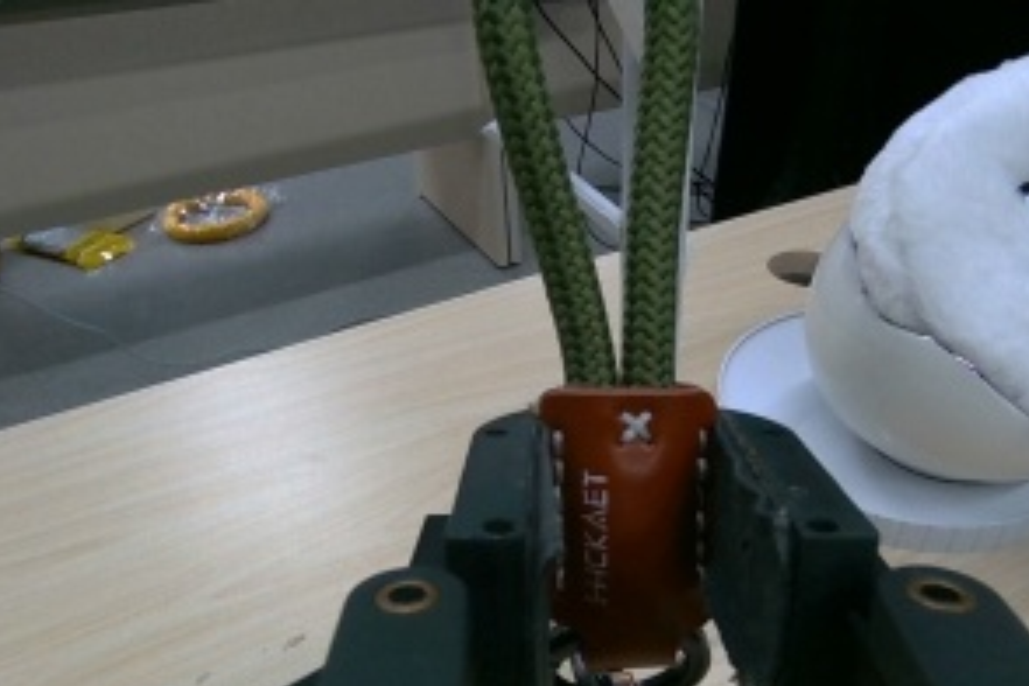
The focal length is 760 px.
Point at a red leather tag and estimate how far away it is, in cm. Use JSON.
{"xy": [631, 432], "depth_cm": 9.3}
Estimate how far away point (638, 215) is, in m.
0.093
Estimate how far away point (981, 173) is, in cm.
26.4
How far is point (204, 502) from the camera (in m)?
0.339
